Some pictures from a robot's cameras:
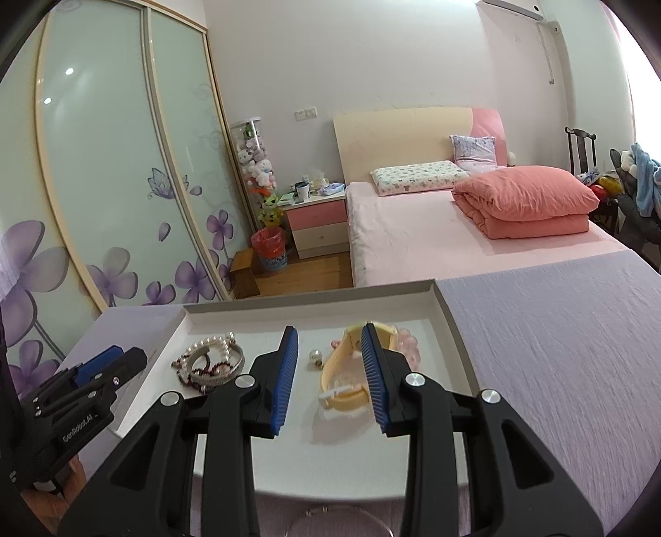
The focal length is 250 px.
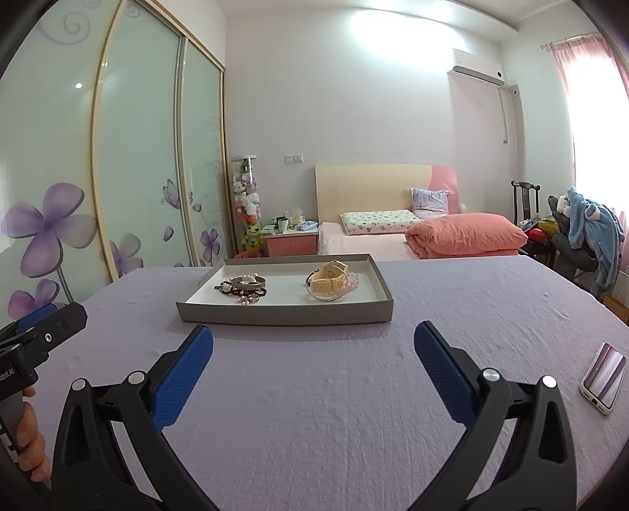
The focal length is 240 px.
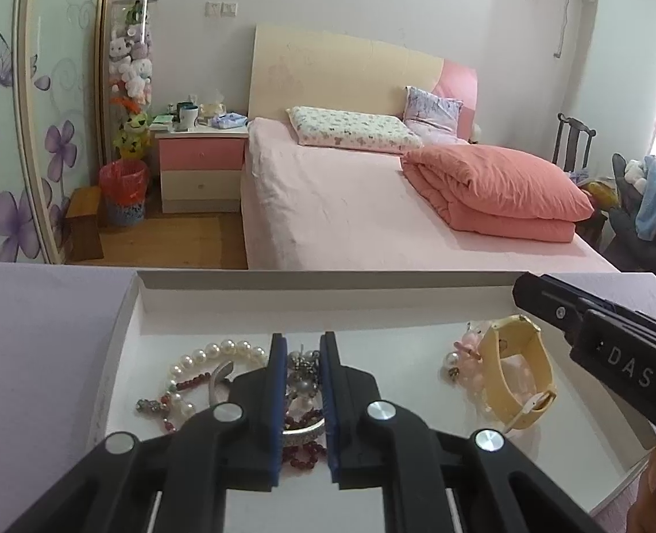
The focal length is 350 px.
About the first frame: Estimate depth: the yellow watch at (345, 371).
Roughly 21.6 cm.

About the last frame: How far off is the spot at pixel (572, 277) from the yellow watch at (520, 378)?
I get 24.9 cm.

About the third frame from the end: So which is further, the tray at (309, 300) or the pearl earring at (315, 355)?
I'd go with the tray.

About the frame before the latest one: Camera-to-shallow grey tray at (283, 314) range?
Depth: 31.9 cm.

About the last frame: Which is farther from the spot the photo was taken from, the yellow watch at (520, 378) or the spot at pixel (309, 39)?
The more distant is the spot at pixel (309, 39).

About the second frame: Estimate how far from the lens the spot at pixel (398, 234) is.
About 184.6 cm from the camera.

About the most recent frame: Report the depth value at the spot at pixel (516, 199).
It's 106.7 cm away.

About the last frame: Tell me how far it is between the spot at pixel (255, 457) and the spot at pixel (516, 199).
I'd say 122.9 cm.

